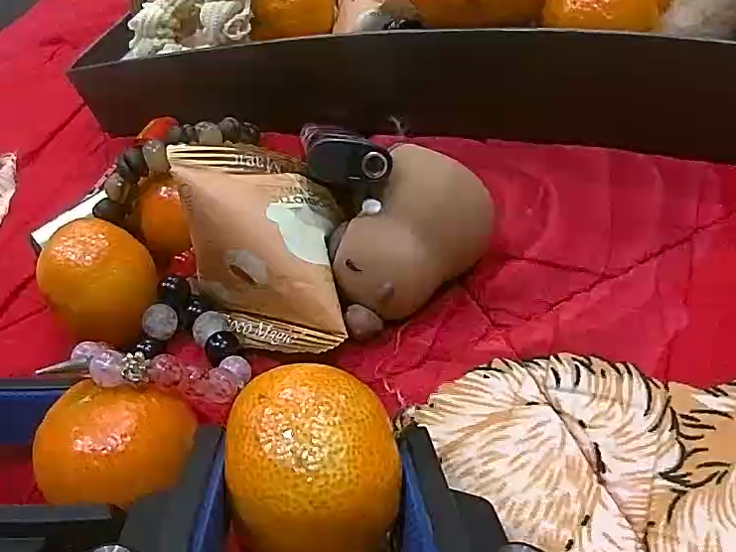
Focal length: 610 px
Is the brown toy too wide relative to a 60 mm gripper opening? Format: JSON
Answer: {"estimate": false}
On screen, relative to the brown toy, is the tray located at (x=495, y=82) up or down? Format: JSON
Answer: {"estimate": "up"}
